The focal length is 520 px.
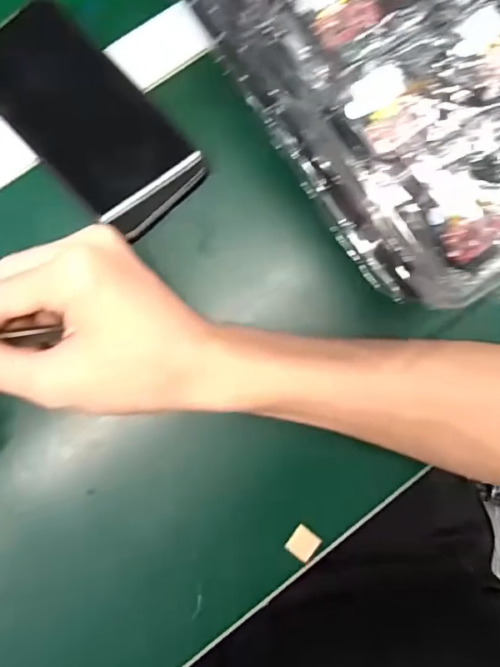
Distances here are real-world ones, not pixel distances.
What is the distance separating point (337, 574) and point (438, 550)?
0.09 metres

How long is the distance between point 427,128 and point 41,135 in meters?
0.23

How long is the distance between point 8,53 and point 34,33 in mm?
21

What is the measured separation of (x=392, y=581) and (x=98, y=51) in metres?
0.50

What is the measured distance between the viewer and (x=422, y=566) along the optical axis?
19.41 inches

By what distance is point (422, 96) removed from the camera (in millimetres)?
214

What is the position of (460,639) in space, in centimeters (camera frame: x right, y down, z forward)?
(18.0, 25.7, 47.7)

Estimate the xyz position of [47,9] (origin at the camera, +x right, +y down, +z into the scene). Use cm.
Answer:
(-12.9, -20.7, 30.7)

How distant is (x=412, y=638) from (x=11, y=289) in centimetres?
44.5

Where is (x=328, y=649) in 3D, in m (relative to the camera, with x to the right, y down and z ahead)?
(0.069, 0.271, 0.489)

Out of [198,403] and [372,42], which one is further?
[198,403]

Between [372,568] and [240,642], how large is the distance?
0.433 ft

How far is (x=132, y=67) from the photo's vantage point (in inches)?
12.66

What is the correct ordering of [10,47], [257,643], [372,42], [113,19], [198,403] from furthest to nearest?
[257,643]
[113,19]
[10,47]
[198,403]
[372,42]

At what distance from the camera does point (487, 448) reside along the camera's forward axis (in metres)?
0.27

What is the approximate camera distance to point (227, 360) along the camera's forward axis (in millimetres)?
266

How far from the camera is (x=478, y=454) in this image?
0.28m

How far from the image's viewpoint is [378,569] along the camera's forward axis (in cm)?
50.0

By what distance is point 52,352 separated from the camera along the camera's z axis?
0.25 meters

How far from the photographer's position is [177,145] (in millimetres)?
317

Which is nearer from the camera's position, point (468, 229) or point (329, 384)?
point (468, 229)

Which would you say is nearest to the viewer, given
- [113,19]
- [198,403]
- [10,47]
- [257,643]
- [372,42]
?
[372,42]

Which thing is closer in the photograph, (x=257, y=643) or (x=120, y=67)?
(x=120, y=67)
